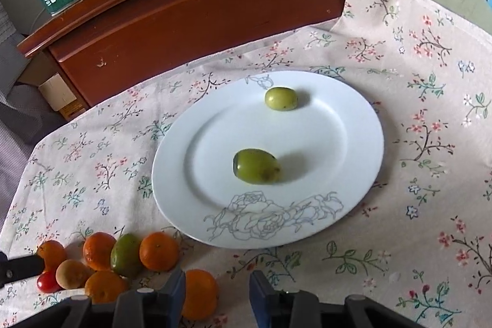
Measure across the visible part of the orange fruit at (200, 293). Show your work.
Real span ≈ 3.3 cm
Edges: (198, 321), (203, 269)
Apparent span = √((203 − 198)² + (321 − 269)²) = 52 px
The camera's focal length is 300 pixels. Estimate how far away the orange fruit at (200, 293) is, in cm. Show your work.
Distance = focal length × real span ÷ apparent span = 300 × 3.3 ÷ 52 = 19.0 cm
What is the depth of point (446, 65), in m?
0.197
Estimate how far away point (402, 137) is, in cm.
21.4
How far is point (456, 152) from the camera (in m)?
0.184
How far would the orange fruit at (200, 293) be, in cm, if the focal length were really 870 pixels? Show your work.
Distance = focal length × real span ÷ apparent span = 870 × 3.3 ÷ 52 = 55.2 cm
